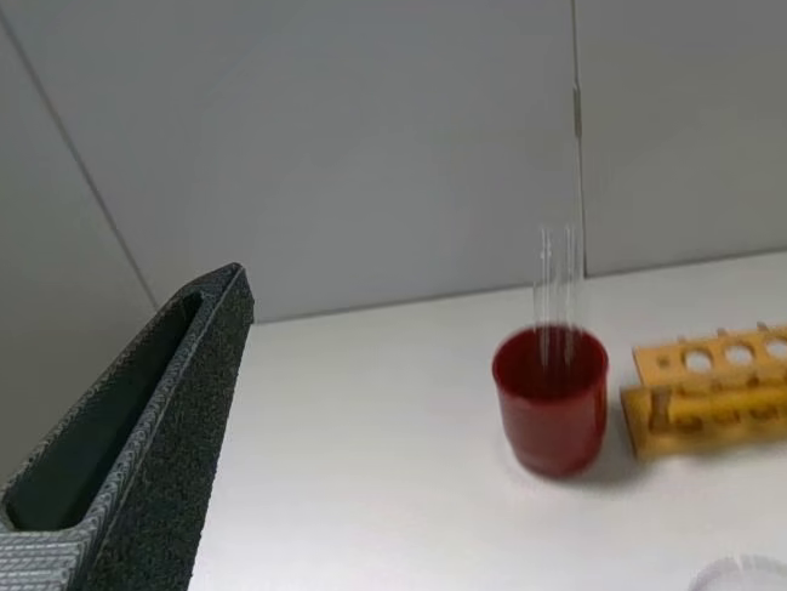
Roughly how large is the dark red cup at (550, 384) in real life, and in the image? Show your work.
True size ~ 11.1 cm
Opposite edges: (550, 327), (550, 477)
Size in pixels = 477 - 327 = 150 px
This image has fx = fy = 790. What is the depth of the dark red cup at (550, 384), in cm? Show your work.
Distance = focal length * true size / size in pixels = 790 * 11.1 / 150 = 58.5 cm
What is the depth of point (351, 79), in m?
0.612
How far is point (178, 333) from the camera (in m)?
0.104
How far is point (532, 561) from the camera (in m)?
0.545
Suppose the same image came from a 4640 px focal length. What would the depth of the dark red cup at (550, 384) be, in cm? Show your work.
Distance = focal length * true size / size in pixels = 4640 * 11.1 / 150 = 343.4 cm
